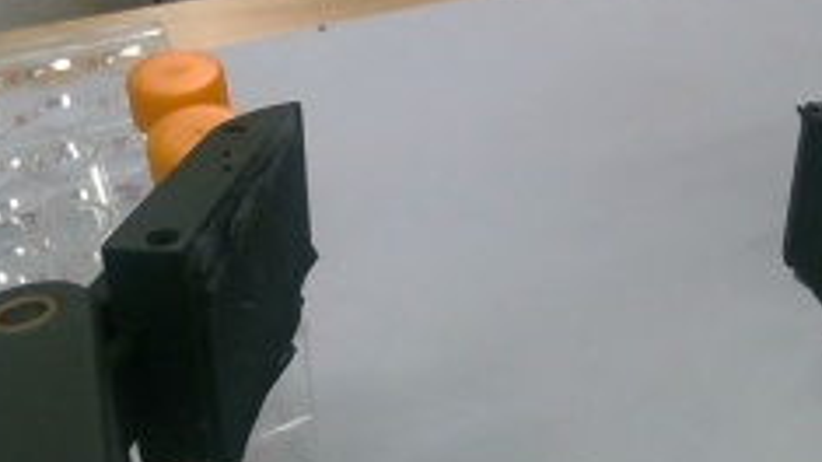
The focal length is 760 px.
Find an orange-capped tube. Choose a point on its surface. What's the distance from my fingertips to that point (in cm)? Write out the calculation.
Where the fingertips would meet: at (539, 157), depth ≈ 11.2 cm
Orange-capped tube: at (176, 82), depth ≈ 16.4 cm
Forward = object depth − fingertip depth = 16.4 − 11.2 = 5.2 cm
Right of the fingertips ≈ -7.4 cm
Down from the fingertips ≈ -1.5 cm
Straight-line distance = √(forward² + right² + down²) = √(5.2² + (-7.4)² + (-1.5)²) = 9.2 cm
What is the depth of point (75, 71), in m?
0.254
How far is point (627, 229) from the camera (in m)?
0.317
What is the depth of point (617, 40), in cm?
44.7
